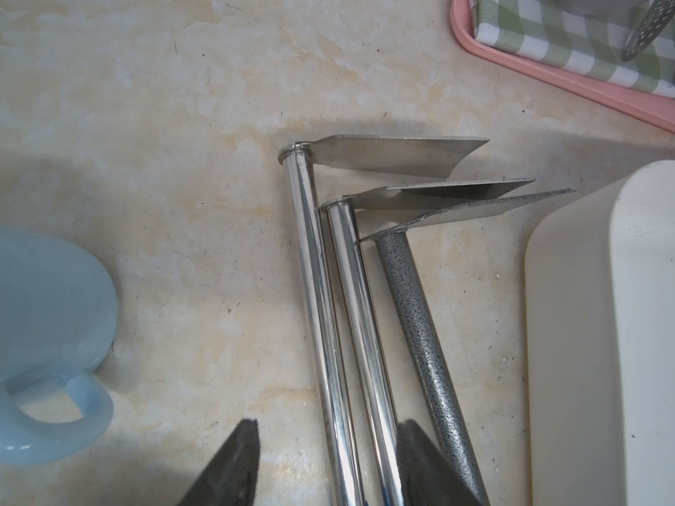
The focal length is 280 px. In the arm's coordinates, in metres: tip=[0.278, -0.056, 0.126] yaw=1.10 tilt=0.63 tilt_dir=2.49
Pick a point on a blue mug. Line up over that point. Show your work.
Blue mug: at (14, 328)
Going straight down, the gripper lands at: (295, 359)
Error right in the image ≈ -0.129 m
Error up in the image ≈ 0.027 m
Image right, in the arm's axes = (cos(yaw), sin(yaw)) = (cos(1.10), sin(1.10)) = (0.454, 0.891)
Image up, in the arm's axes = (-sin(yaw), cos(yaw)) = (-0.891, 0.454)
Move = error right * image right + error up * image up = -0.129 * (0.454, 0.891) + 0.027 * (-0.891, 0.454) = (-0.083, -0.103) m
New position = tip + move = (0.278, -0.056) + (-0.083, -0.103) = (0.195, -0.159) m
Length of the move = sqrt((-0.083)^2 + (-0.103)^2) = 0.132 m
Lined up before the move (within 0.02 m)? 0.132 >= 0.02, so no
